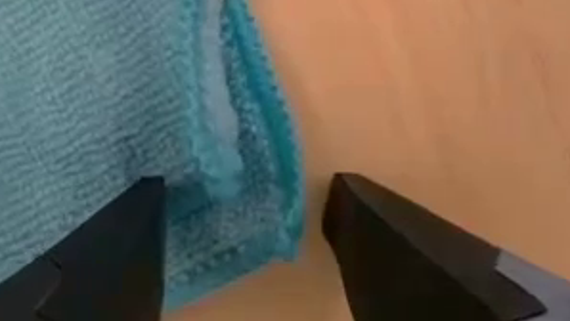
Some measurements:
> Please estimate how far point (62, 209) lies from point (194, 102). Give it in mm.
Approx. 32 mm
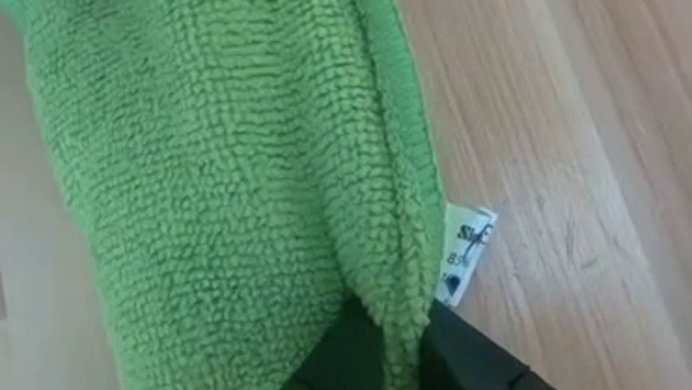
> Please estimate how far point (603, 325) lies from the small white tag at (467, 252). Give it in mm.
Approx. 29 mm
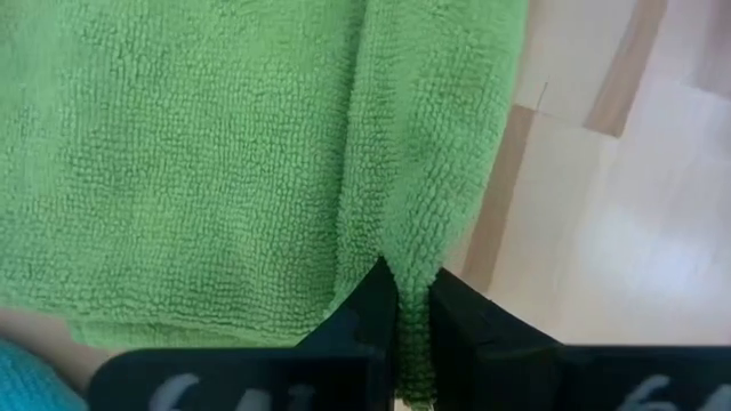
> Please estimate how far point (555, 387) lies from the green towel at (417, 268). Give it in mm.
Approx. 54 mm
